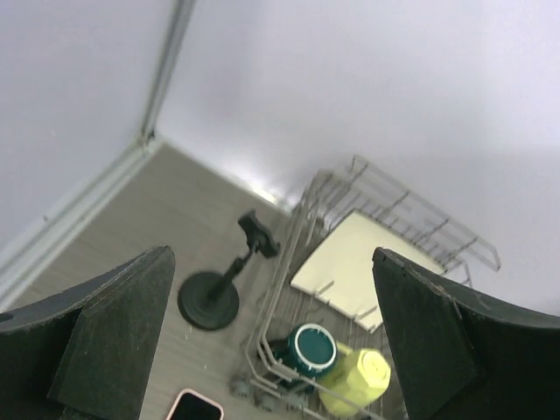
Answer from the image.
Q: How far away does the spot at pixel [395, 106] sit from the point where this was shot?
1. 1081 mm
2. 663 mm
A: 2
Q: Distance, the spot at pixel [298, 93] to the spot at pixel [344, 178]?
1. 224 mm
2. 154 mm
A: 1
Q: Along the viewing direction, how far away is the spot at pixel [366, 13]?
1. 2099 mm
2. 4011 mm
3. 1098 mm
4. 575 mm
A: 4
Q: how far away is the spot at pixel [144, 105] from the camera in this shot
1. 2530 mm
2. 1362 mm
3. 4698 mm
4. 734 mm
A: 4
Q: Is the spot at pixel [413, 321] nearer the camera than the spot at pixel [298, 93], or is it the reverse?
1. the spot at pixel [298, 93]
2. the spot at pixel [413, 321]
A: 2
